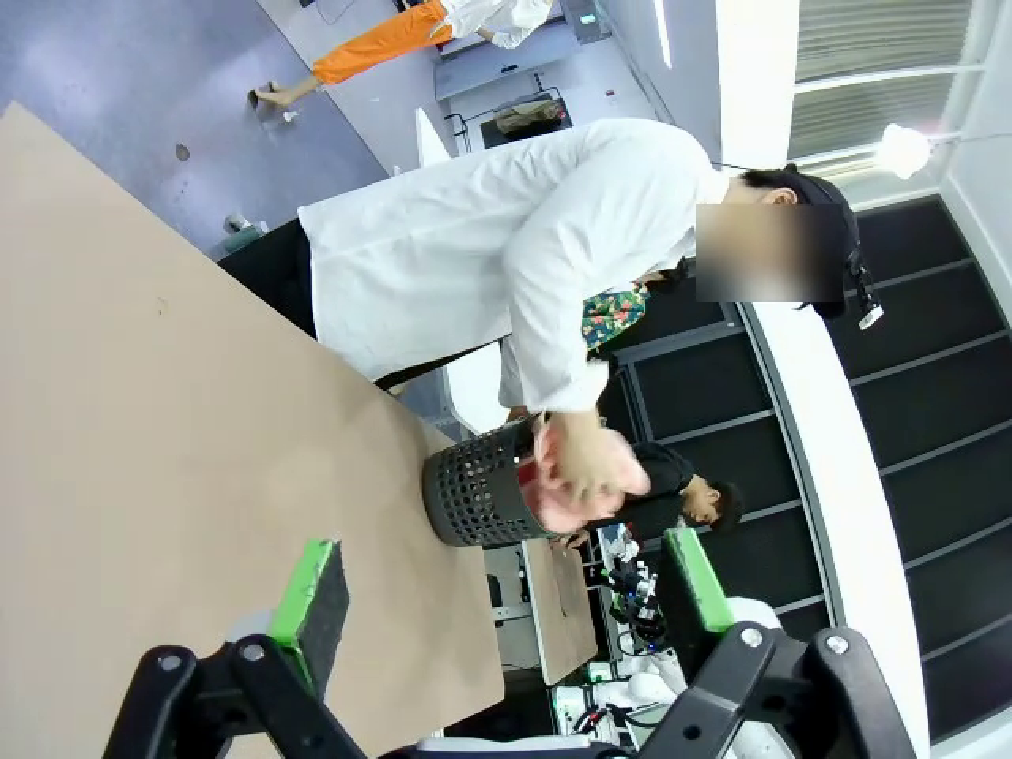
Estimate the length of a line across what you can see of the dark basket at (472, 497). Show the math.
Actual size ≈ 20.4 cm
Edges: (474, 438), (491, 546)
Apparent size = √((491 - 474)² + (546 - 438)²) = 109 px
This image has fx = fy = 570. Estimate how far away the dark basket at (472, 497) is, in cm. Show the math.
Depth = focal length × actual size / apparent size = 570 × 20.4 / 109 = 106.7 cm
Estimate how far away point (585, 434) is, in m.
0.866
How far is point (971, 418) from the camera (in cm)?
355.2
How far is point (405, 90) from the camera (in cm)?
466.5
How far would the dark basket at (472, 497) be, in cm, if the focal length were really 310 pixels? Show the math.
Depth = focal length × actual size / apparent size = 310 × 20.4 / 109 = 58.0 cm
